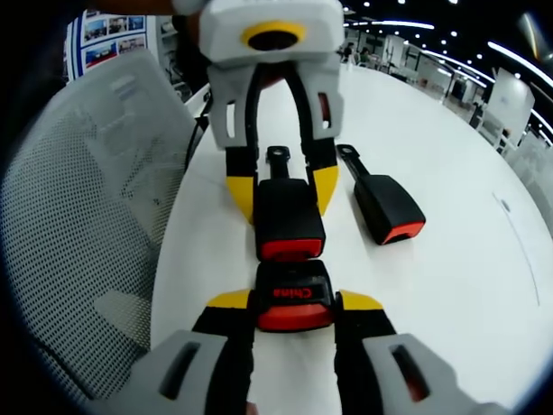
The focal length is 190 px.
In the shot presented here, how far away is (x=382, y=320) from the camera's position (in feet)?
0.215

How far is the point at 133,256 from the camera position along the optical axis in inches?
5.38

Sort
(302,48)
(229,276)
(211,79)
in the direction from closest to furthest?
(302,48) < (211,79) < (229,276)

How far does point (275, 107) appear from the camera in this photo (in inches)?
13.67

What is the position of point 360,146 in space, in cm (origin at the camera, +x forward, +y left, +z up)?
(25.8, -12.5, 9.2)

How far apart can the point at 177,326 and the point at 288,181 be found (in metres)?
0.152

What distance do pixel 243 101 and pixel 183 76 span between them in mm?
1289

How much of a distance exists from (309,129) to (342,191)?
9.0 centimetres

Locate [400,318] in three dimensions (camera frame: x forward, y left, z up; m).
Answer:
(0.108, -0.097, -0.088)

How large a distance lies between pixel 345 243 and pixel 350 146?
15.2cm

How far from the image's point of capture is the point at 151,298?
0.437 ft

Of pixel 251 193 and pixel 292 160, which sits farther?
pixel 292 160

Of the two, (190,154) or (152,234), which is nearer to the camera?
(152,234)

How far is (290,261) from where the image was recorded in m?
0.131

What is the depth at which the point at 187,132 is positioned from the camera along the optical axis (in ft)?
0.825

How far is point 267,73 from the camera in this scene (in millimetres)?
123

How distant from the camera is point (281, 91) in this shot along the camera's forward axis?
429mm

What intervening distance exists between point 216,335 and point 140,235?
0.144 m

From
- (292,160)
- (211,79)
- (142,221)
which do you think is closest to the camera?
(211,79)

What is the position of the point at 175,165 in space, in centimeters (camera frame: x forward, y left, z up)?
(22.1, 13.2, 5.4)

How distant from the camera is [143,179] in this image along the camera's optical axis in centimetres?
16.8

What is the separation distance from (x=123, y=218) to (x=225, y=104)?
0.137 metres

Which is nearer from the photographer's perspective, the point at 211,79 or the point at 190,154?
the point at 211,79
